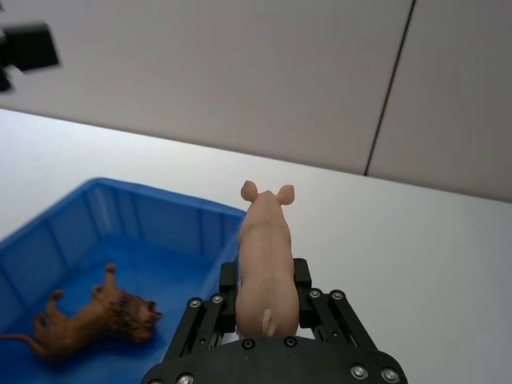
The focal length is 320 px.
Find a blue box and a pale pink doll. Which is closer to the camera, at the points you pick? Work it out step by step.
Blue box: pixel (152, 208), depth ≈ 32.1 cm
Pale pink doll: pixel (267, 256), depth ≈ 15.2 cm
Comparison: 15.2 < 32.1
Closer: pale pink doll
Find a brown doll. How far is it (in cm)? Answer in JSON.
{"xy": [92, 315], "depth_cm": 24.1}
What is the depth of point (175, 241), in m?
0.335
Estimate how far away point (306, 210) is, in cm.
42.3
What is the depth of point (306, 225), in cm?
39.7
